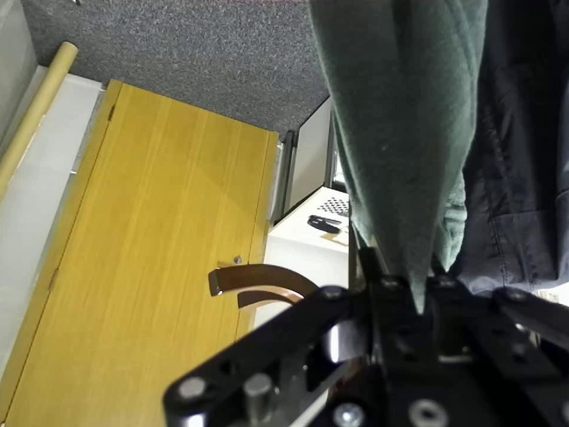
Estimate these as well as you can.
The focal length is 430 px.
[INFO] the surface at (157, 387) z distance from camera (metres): 1.90
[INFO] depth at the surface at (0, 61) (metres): 2.00
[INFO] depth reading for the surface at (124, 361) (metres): 1.91
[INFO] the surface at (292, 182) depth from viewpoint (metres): 2.26
